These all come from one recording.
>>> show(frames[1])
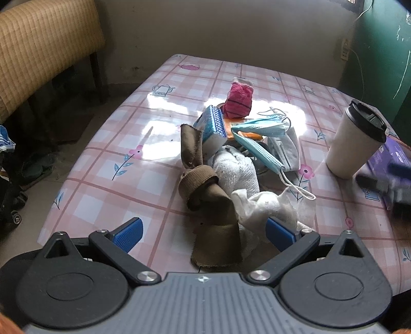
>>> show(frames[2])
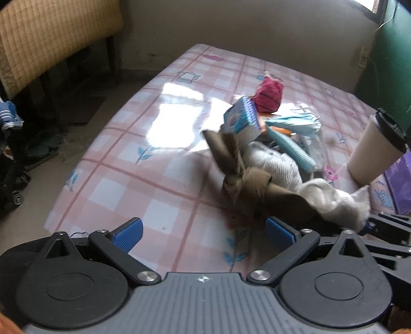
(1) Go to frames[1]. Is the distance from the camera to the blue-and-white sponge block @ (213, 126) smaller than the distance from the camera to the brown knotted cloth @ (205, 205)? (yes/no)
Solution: no
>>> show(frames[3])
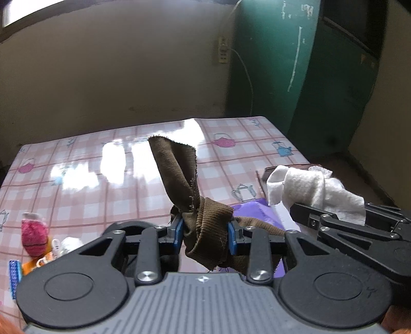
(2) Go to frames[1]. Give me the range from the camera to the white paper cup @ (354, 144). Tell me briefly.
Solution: 21.7 centimetres, roughly.
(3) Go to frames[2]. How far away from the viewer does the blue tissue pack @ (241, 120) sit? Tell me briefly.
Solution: 24.3 centimetres from the camera.
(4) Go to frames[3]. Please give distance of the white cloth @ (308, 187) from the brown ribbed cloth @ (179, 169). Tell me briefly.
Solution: About 11.5 centimetres, straight-line.
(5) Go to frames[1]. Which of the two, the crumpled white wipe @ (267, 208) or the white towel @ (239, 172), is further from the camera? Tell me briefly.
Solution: My answer is the white towel.
